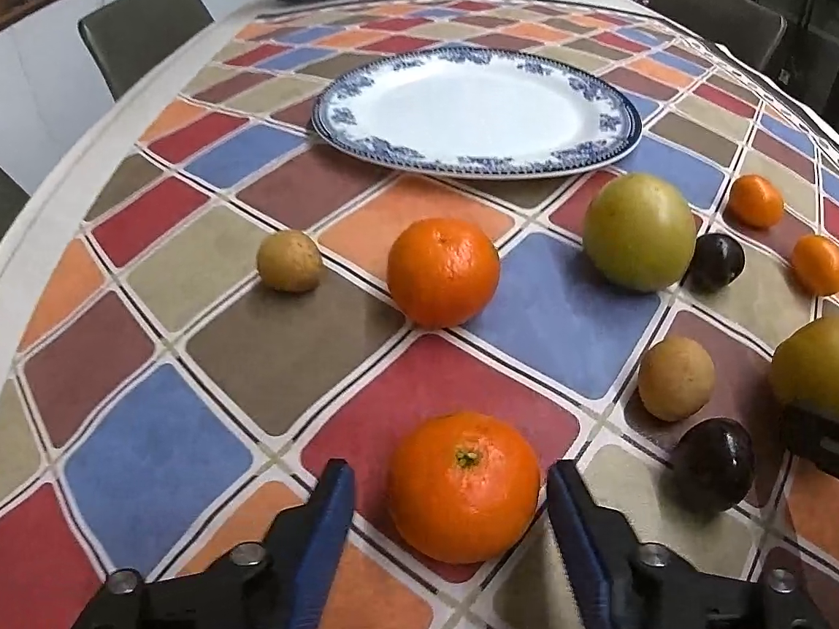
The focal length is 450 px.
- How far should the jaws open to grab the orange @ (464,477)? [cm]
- 3.8 centimetres.
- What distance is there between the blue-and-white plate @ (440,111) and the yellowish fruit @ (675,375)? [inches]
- 9.0 inches.
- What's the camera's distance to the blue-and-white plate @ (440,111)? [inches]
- 10.4 inches.
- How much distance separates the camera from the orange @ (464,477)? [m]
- 0.102 metres.
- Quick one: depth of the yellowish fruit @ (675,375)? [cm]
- 13.0 centimetres.
